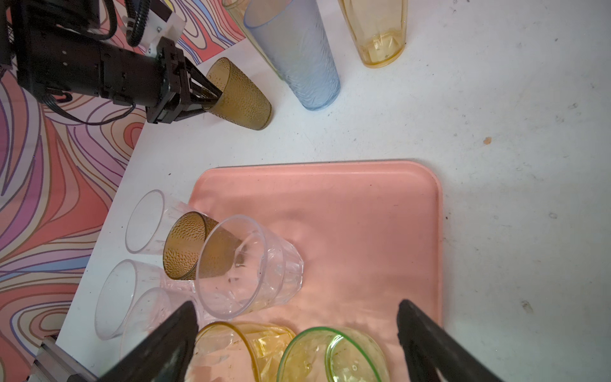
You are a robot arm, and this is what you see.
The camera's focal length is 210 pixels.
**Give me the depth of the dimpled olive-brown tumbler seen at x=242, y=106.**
I'd estimate 0.337 metres.

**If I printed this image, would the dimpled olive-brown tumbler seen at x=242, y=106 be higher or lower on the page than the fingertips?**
In the image, the dimpled olive-brown tumbler seen at x=242, y=106 appears higher than the fingertips.

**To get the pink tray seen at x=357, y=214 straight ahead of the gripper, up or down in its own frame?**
Shift down.

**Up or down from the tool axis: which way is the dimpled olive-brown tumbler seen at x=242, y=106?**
It's up.

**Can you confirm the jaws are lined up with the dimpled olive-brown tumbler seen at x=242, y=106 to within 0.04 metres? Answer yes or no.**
No.

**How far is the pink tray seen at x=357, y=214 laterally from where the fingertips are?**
About 0.076 metres right.

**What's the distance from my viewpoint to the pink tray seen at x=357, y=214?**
That's 0.242 metres.

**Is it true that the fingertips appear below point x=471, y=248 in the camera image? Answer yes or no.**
Yes.

